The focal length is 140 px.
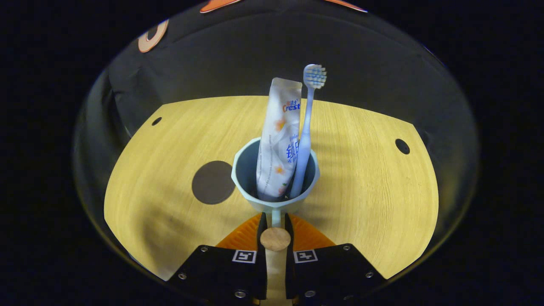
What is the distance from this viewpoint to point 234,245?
7.2 centimetres

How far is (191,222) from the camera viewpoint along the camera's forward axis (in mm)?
175

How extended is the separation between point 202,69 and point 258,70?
0.579ft

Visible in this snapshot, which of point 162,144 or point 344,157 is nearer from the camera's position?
point 344,157

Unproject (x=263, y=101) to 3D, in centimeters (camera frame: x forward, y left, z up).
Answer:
(34.1, 2.5, 16.9)

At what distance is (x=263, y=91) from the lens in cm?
34.6

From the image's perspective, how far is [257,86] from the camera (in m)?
0.332

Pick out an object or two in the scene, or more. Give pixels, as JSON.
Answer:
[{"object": "cup", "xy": [276, 206]}]

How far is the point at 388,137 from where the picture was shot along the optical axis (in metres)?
0.236

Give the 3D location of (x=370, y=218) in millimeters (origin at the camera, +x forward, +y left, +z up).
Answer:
(152, -154, -112)

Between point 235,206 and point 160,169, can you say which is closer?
point 235,206

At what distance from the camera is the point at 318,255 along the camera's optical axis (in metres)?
0.057

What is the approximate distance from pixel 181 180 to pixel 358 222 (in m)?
0.326

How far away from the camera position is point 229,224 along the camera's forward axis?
17.3cm

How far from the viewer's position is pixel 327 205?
0.583 ft

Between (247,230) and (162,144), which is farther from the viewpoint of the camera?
(162,144)

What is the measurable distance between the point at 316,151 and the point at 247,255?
0.211 metres

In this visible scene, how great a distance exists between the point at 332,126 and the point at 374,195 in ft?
0.587
